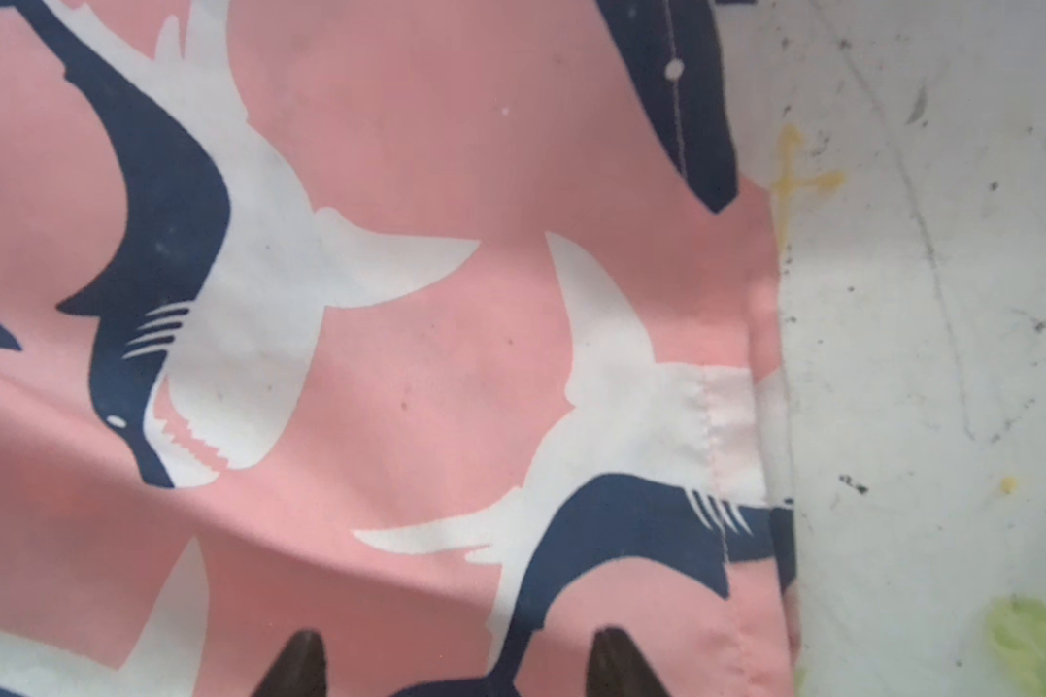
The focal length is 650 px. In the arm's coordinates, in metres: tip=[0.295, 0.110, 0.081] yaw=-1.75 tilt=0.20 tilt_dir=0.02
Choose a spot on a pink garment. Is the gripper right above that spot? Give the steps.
Pink garment: pixel (161, 229)
Spot straight below the gripper: (466, 428)
Gap right in the picture ≈ -0.069 m
Gap up in the picture ≈ 0.046 m
Picture right, in the arm's axes = (cos(yaw), sin(yaw)) = (cos(-1.75), sin(-1.75)) = (-0.178, -0.984)
Picture up, in the arm's axes = (-sin(yaw), cos(yaw)) = (0.984, -0.178)
Move = gap right * picture right + gap up * picture up = -0.069 * (-0.178, -0.984) + 0.046 * (0.984, -0.178) = (0.058, 0.060) m
Goal = tip + move = (0.295, 0.110) + (0.058, 0.060) = (0.353, 0.170) m
Distance to move = sqrt(0.058^2 + 0.060^2) = 0.083 m
Lined up (within 0.02 m)? 0.083 >= 0.02, so no
